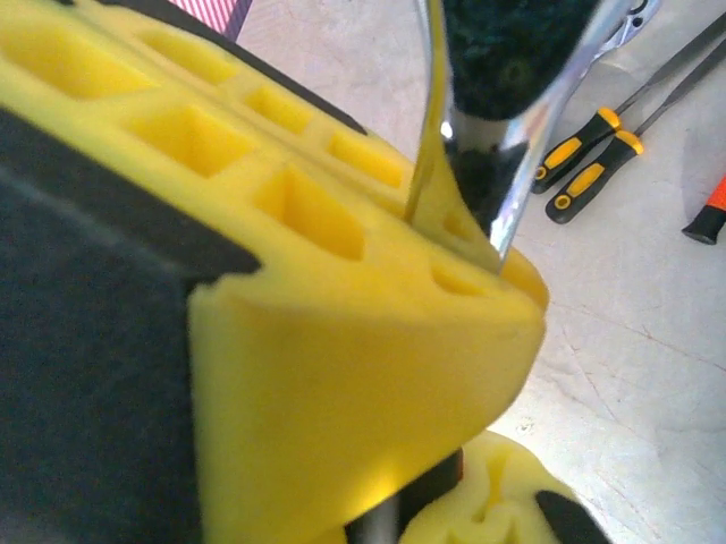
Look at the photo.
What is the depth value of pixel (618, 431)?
Around 0.246 meters.

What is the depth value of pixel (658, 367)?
Around 0.237 meters.

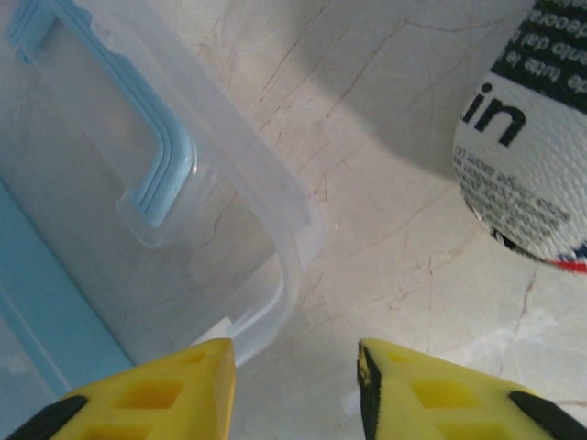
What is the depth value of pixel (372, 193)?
Around 0.130 meters.

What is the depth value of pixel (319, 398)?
Around 0.162 meters.

